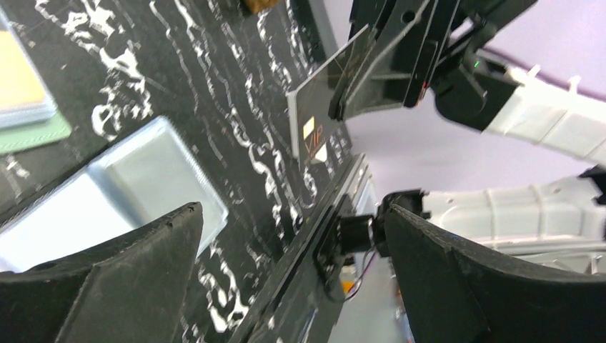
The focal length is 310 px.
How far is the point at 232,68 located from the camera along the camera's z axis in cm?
35.1

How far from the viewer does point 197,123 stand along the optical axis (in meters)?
0.285

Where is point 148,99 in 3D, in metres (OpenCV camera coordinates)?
(-0.117, -0.059, 0.242)

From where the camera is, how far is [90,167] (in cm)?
18.3

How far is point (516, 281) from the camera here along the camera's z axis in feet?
0.203

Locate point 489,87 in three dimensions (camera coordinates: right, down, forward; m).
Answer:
(0.184, -0.083, 0.293)

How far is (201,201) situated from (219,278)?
7.7 cm

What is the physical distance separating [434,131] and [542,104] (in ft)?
1.265

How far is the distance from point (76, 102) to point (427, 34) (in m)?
0.245

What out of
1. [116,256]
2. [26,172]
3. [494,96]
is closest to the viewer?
[116,256]

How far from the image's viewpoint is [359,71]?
194mm

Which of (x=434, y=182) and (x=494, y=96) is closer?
(x=494, y=96)

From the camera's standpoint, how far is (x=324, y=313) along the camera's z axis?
430 millimetres

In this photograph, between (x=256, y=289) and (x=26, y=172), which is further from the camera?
(x=256, y=289)

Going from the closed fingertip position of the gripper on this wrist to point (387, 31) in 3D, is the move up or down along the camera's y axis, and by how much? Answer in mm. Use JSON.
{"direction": "up", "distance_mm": 110}

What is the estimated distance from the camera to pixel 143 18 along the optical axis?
252mm

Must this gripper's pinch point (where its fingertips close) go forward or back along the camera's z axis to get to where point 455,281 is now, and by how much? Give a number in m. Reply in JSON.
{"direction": "back", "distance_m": 0.064}

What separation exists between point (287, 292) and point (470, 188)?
54.3cm

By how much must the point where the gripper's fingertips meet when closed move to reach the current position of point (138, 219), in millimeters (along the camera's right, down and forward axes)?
(-101, 12, 49)

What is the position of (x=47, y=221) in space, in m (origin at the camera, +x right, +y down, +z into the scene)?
(-0.127, 0.024, 0.155)

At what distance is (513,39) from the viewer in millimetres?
559

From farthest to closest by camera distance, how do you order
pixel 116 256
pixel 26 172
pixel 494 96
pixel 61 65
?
1. pixel 494 96
2. pixel 61 65
3. pixel 26 172
4. pixel 116 256

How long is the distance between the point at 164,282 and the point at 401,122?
66.7 cm

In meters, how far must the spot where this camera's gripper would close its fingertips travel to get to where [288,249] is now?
0.246

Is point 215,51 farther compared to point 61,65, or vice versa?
point 215,51

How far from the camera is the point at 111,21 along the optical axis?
0.225 meters

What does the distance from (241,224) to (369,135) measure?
49.8cm
